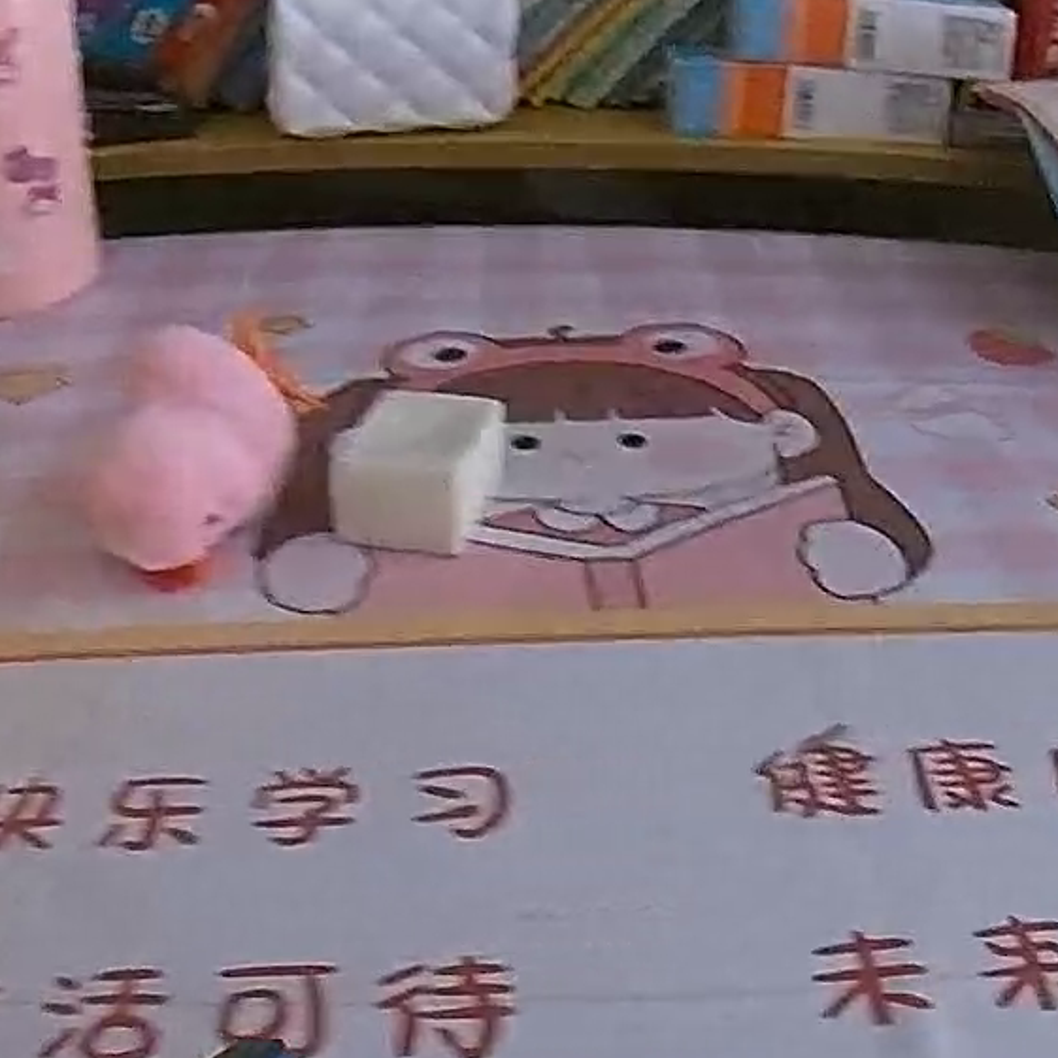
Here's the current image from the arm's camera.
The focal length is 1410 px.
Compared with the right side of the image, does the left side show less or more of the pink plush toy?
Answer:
more
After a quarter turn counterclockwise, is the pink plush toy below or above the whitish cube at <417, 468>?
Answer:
below
